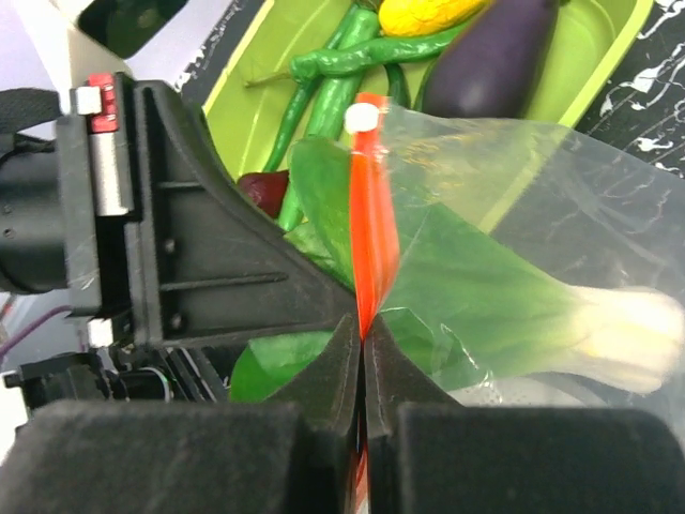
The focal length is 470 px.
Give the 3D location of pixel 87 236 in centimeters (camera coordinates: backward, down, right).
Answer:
(-16.4, -0.7, -8.8)

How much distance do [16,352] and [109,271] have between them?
62.8 cm

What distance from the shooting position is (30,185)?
0.176m

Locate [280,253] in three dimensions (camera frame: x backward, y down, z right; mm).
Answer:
(-189, -1, -25)

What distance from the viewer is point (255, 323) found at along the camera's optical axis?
0.190 meters

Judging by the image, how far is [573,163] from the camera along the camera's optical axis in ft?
1.085

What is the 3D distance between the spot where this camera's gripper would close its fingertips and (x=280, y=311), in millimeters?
50

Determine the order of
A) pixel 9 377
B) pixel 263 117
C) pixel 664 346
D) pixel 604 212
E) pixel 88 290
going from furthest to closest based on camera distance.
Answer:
pixel 263 117, pixel 9 377, pixel 604 212, pixel 664 346, pixel 88 290

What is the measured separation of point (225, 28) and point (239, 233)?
1.500ft

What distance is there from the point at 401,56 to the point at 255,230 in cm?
27.4

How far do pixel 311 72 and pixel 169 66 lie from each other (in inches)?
10.14

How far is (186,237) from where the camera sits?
0.182 metres

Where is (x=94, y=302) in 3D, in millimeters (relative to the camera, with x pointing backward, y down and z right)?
(-164, 16, -85)

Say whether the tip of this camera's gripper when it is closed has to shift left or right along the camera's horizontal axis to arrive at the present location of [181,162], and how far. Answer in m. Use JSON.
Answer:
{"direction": "left", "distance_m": 0.062}

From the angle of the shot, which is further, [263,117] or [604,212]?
[263,117]

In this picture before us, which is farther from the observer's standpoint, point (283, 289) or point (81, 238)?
point (283, 289)

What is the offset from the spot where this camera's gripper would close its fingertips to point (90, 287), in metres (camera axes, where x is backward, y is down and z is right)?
(-0.015, -0.009, -0.088)

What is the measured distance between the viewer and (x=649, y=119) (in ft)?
1.042

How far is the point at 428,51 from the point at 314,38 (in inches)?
4.78

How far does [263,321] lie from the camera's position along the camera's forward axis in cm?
19.1

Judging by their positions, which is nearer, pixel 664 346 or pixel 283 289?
pixel 283 289

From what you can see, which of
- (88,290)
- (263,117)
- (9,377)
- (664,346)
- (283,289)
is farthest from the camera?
(263,117)

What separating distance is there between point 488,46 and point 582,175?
114 millimetres

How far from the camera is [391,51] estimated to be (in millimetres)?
392

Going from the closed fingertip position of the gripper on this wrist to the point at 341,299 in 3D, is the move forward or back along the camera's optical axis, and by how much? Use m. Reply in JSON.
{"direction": "forward", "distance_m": 0.045}

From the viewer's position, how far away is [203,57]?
22.18 inches

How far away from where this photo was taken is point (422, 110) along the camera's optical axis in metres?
0.351
